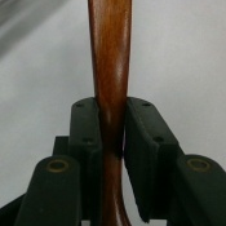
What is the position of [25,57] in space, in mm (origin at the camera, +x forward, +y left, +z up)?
(133, 43, 27)

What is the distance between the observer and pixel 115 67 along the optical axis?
0.09 meters

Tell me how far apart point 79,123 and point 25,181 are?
2.53 inches

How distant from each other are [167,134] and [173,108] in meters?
0.07

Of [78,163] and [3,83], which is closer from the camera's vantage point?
[78,163]

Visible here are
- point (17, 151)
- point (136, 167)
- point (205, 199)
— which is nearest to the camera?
point (205, 199)

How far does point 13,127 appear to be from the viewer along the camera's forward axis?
0.13 meters

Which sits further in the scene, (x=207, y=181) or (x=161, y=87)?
(x=161, y=87)

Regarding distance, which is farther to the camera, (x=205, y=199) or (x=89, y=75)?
(x=89, y=75)

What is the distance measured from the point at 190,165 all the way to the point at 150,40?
9.4 cm

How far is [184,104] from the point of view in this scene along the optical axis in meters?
0.15

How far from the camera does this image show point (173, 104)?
5.90 inches

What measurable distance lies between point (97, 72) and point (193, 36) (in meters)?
0.09

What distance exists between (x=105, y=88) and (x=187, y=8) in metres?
0.10

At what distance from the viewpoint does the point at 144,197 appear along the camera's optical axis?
7.8 centimetres

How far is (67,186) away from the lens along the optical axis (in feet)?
0.20

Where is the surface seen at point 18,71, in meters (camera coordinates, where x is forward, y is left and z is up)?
(0.132, 0.046, 0.020)

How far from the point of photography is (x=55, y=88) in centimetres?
13.6

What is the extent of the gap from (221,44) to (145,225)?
10.4 cm

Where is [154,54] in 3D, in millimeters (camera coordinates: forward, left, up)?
(150, -21, 31)

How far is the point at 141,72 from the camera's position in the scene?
14.7 cm

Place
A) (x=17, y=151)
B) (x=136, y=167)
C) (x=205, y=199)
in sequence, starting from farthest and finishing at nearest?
(x=17, y=151) → (x=136, y=167) → (x=205, y=199)

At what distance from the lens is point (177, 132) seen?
0.15 meters
